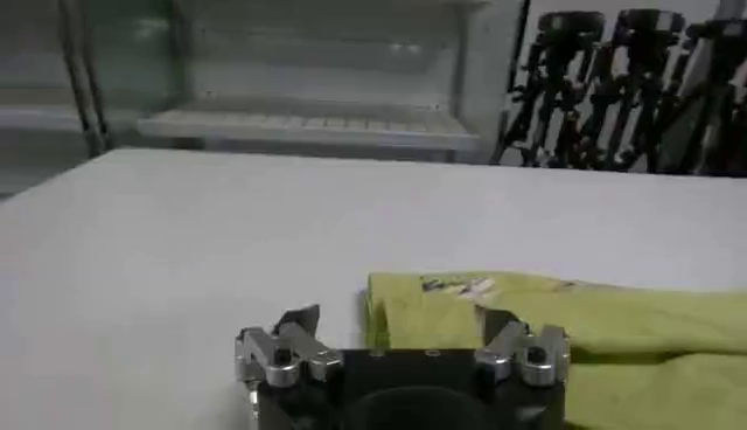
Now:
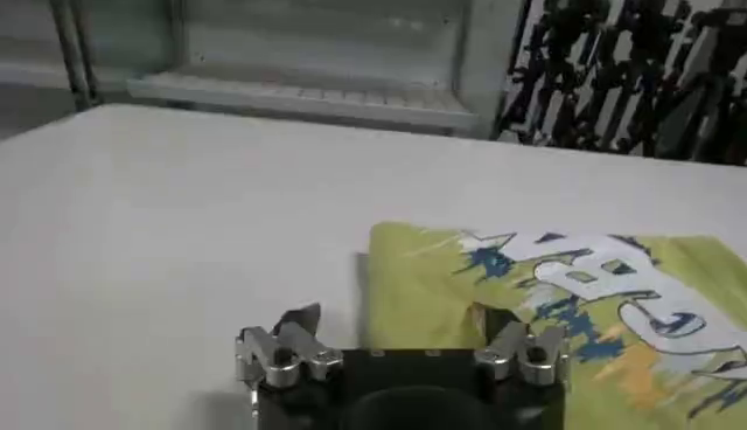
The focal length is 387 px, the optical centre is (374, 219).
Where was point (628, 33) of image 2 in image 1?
[624, 48]
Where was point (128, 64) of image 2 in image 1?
[138, 104]
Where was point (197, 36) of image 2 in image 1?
[203, 73]
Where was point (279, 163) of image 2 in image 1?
[285, 200]
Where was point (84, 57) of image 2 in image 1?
[96, 101]
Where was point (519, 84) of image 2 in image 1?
[519, 103]
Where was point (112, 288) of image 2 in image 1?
[127, 341]
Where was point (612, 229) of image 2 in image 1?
[616, 249]
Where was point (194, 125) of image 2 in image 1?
[202, 165]
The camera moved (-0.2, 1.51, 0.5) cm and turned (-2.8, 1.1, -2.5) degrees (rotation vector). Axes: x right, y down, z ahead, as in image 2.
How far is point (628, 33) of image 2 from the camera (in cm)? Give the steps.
In image 1: (624, 48)
Lens distortion: small
With the camera's turn undone = (624, 48) rotated by (2.8, -1.1, 2.5) degrees = (627, 38)
Disparity in y = 38 - 33 = 5 px, too small to triangulate
Estimated depth ~ 115.3 cm
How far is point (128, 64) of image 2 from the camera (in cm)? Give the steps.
In image 1: (138, 104)
Lens distortion: small
With the camera's turn undone = (138, 104) rotated by (2.8, -1.1, 2.5) degrees = (129, 71)
Disparity in y = 71 - 64 = 7 px, too small to triangulate
Estimated depth ~ 98.4 cm
